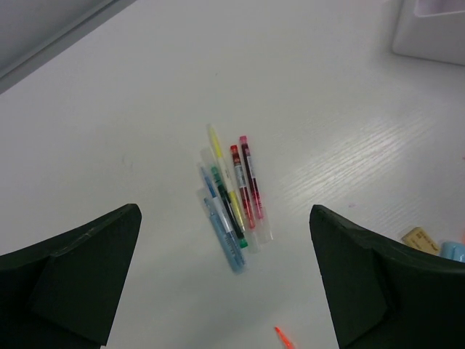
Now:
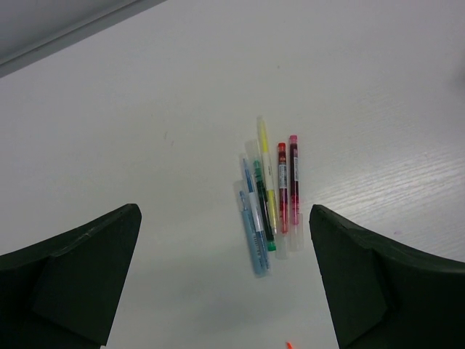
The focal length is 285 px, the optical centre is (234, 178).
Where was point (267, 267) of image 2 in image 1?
[243, 263]
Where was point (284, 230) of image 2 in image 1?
[251, 226]
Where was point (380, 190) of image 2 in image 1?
[329, 171]
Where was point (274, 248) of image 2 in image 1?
[246, 244]
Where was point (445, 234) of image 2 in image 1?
[391, 198]
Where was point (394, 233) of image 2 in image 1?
[349, 206]
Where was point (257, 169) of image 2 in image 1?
[216, 175]
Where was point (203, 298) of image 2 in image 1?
[190, 305]
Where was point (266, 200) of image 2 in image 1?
[229, 201]
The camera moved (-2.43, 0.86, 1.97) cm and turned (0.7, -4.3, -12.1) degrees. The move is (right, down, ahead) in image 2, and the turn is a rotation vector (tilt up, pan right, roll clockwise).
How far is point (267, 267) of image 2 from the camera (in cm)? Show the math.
In image 1: (243, 263)
Lens distortion: small
With the camera's turn undone = (243, 263) rotated by (-0.7, 4.3, 12.1) degrees = (246, 269)
Parallax in x = 246 - 267 = -21 px
Pixels from centre = 246 - 234 = 12 px
Depth = (focal length × move right - pixels from centre × move ahead) / parallax = (285 × (-2.43) - 12 × 1.97) / (-21) = (-692.55 - 23.64) / (-21) = -716.19 / (-21) = 34.1 cm
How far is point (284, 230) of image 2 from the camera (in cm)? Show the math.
In image 1: (251, 226)
Lens distortion: small
With the camera's turn undone = (251, 226) rotated by (-0.7, 4.3, 12.1) degrees = (262, 235)
Parallax in x = 262 - 284 = -22 px
Pixels from centre = 262 - 234 = 28 px
Depth = (focal length × move right - pixels from centre × move ahead) / parallax = (285 × (-2.43) - 28 × 1.97) / (-22) = (-692.55 - 55.16) / (-22) = -747.71 / (-22) = 34.0 cm
